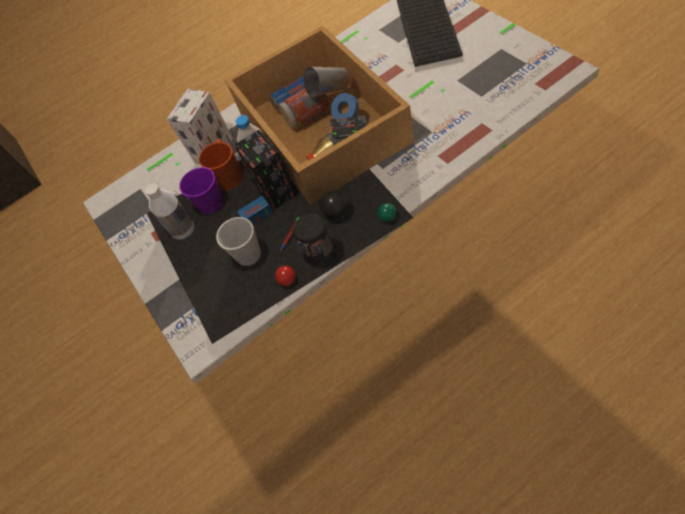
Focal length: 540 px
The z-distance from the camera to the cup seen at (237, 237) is 1.22 metres.
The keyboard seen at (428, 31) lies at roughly 1.50 metres from the camera.
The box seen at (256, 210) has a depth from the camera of 1.26 metres.
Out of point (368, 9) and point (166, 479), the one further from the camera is point (368, 9).
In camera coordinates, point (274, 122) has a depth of 1.44 metres.
